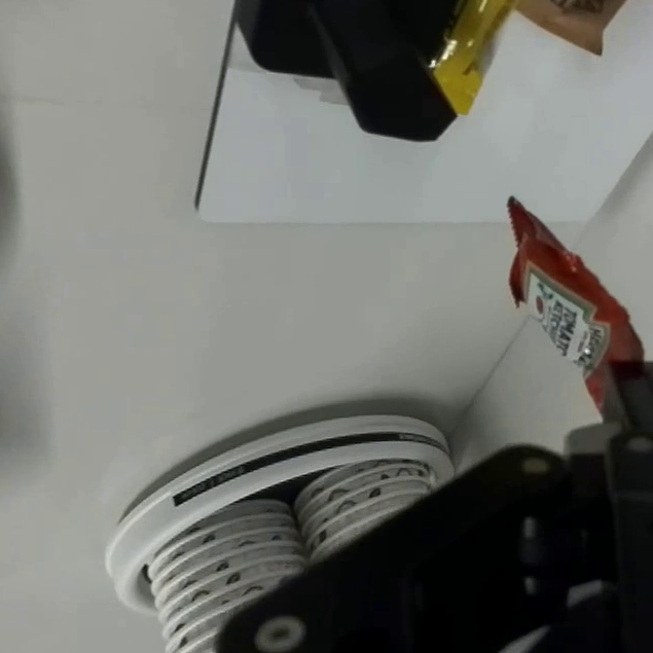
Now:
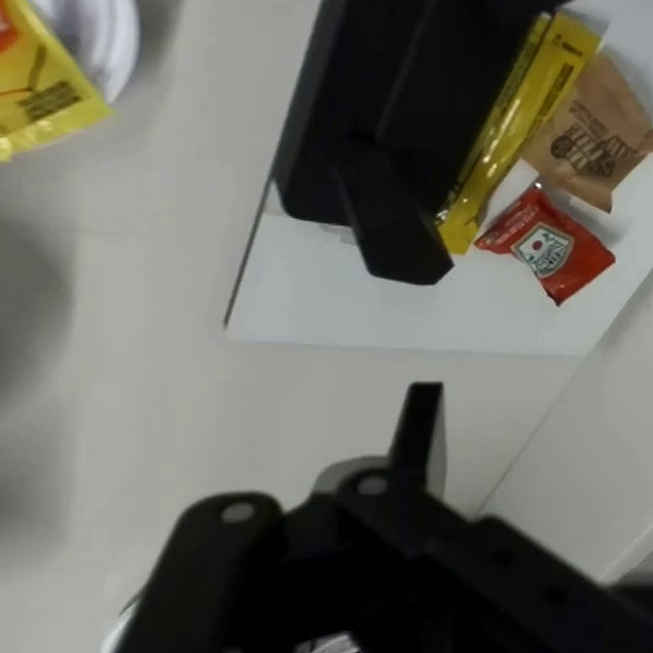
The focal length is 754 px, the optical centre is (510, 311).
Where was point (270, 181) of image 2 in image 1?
[234, 25]
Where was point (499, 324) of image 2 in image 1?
[497, 191]
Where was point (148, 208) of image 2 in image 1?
[91, 66]
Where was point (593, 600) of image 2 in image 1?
on the gripper
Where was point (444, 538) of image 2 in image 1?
on the gripper
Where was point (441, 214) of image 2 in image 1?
[437, 58]
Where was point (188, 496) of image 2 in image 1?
[176, 399]
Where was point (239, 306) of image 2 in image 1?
[210, 184]
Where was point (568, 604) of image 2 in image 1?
on the gripper
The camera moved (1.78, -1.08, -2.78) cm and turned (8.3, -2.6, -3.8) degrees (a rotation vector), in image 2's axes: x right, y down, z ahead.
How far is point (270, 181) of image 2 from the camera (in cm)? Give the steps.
In image 1: (234, 25)
Lens distortion: small
With the camera's turn undone = (234, 25) rotated by (-8.3, 2.6, 3.8) degrees = (298, 132)
Parallax in y = 132 - 181 = -49 px
Pixels from centre = 132 - 311 = -179 px
Depth = (focal length * move down - pixels from centre * move ahead) / parallax = (754 * (-1.08) - (-179) * (-2.78)) / (-49) = (-814.32 - 497.62) / (-49) = -1311.94 / (-49) = 26.8 cm
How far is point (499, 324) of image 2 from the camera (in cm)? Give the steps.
In image 1: (497, 191)
Lens distortion: small
With the camera's turn undone = (497, 191) rotated by (-8.3, 2.6, 3.8) degrees = (535, 302)
Parallax in x = 535 - 499 = 36 px
Pixels from centre = 535 - 510 = 25 px
Depth = (focal length * move right - pixels from centre * move ahead) / parallax = (754 * 1.78 - 25 * (-2.78)) / 36 = (1342.12 - (-69.5)) / 36 = 1411.62 / 36 = 39.2 cm
